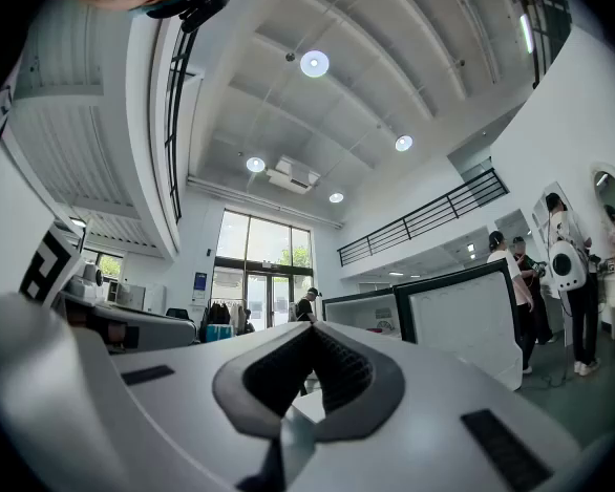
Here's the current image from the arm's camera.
Tell me the distance from the viewpoint to pixel [386, 278].
Options: 10.8 ft | 3.4 ft | 6.1 ft | 19.2 ft
19.2 ft
Which object has the greater depth, pixel [194, 270] or pixel [358, 256]?
Options: pixel [358, 256] | pixel [194, 270]
pixel [358, 256]
Which is at a greater distance from the camera, pixel [429, 176] or pixel [204, 131]?
Options: pixel [204, 131] | pixel [429, 176]
pixel [429, 176]
At what distance from the camera does pixel [226, 323] appear?
Options: 11.4 ft | 5.5 ft | 23.8 ft
11.4 ft
How far do you reckon pixel [226, 323] is from pixel [358, 256]?
Options: 1.8 ft | 3.7 ft | 7.6 ft | 15.5 ft
15.5 ft
